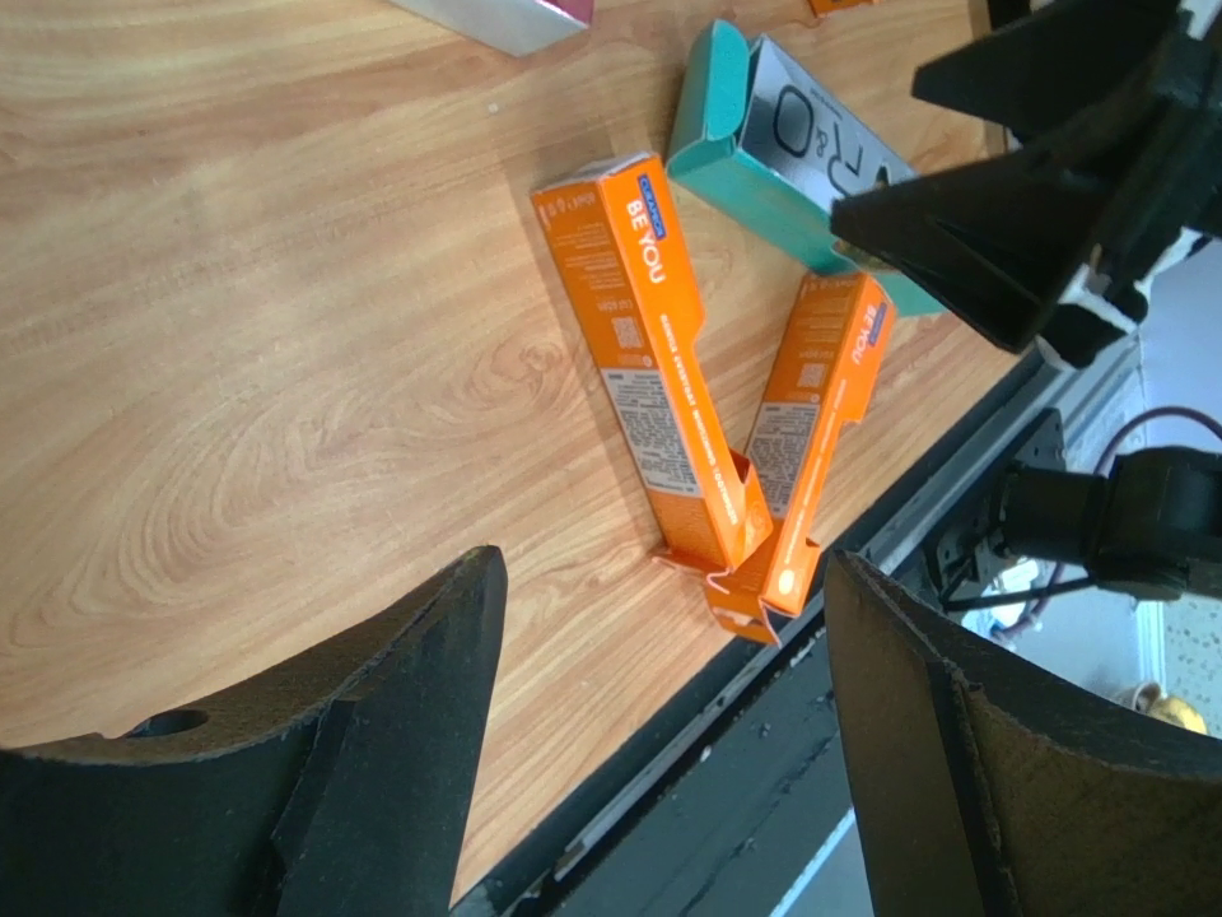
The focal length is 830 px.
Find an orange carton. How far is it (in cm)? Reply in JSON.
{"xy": [609, 218], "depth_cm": 27.3}
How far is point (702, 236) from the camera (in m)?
0.35
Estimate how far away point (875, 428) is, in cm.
46.7
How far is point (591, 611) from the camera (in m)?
0.33
